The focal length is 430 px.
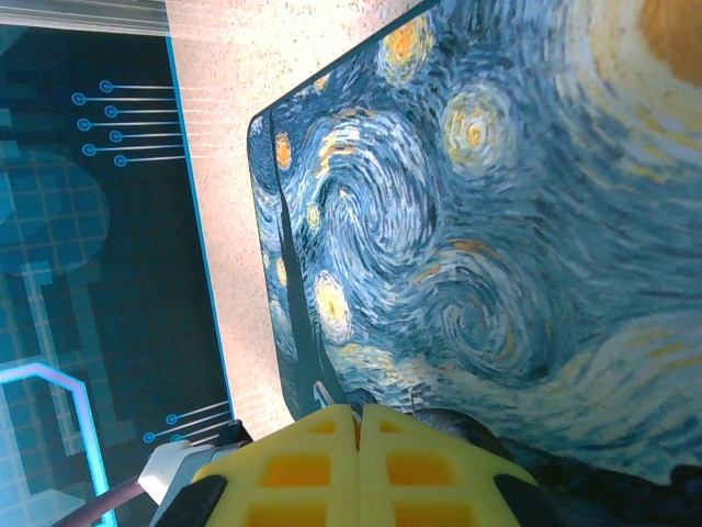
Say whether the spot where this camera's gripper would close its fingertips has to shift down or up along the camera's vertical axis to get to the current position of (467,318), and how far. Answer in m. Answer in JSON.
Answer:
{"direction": "up", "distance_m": 0.024}

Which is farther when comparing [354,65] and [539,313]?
[354,65]

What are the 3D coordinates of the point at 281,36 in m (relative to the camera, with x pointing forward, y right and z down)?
(0.302, -0.050, -0.163)

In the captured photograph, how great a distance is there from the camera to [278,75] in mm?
317

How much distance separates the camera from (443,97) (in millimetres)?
81

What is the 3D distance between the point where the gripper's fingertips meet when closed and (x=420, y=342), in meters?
0.024

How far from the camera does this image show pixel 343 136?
113 millimetres

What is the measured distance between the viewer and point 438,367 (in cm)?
9.5

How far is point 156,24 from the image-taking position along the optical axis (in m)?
0.649

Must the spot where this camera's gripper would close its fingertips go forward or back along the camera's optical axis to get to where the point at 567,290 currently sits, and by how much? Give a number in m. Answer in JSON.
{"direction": "back", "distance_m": 0.026}

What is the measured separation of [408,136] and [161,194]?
0.686 meters

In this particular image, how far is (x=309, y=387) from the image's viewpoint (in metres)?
0.157

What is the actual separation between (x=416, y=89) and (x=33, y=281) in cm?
70.9

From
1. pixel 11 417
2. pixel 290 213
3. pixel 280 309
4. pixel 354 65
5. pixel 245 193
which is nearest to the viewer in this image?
pixel 354 65

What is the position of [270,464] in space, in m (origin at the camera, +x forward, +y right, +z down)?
(0.069, -0.013, 0.032)

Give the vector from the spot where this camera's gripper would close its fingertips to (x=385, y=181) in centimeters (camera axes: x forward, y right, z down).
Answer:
(0.8, 0.6, -5.5)

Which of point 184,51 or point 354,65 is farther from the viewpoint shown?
point 184,51

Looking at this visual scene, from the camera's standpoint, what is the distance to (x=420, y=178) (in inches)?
3.57

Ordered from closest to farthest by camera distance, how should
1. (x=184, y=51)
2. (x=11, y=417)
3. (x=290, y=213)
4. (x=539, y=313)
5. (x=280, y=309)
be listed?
(x=539, y=313) → (x=290, y=213) → (x=280, y=309) → (x=184, y=51) → (x=11, y=417)

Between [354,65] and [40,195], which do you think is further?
[40,195]

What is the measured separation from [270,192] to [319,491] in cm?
12.0

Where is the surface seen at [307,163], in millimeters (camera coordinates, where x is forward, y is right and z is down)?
(132, -14, -32)

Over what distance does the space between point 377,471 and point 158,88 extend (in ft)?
2.486

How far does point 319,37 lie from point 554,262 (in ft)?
0.788

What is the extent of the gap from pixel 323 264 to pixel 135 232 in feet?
2.099

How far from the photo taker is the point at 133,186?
66.9 cm

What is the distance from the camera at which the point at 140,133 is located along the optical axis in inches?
26.37
